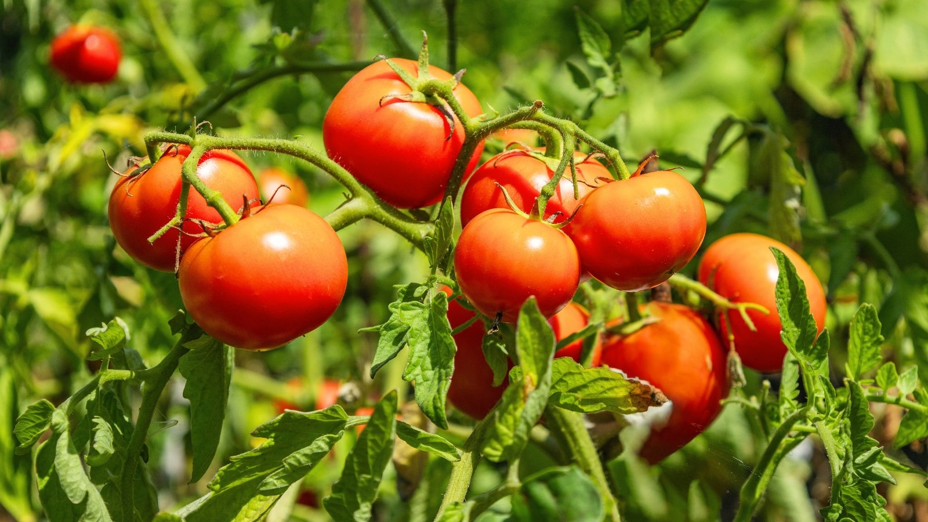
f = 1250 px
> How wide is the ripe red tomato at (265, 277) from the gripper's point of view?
around 2.8 inches
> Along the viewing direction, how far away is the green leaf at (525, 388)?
around 18.9 inches
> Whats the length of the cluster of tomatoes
around 12.3 inches
